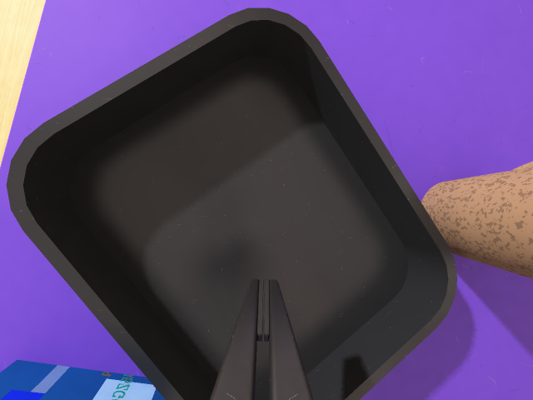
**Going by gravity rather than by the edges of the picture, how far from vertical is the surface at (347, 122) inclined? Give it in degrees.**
0

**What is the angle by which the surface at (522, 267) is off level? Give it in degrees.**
85

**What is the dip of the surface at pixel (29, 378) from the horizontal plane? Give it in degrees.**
90

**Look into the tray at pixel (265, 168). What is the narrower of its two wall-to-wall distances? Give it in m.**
0.196

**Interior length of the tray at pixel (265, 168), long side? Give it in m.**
0.243

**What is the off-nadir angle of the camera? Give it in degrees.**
10

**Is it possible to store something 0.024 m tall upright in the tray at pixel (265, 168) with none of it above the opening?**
yep

